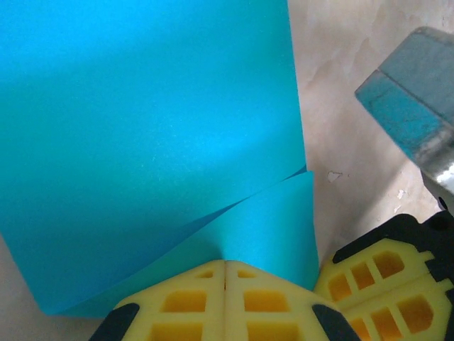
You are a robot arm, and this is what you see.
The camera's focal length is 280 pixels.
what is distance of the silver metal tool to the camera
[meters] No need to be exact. The silver metal tool appears at a camera distance of 0.06 meters.
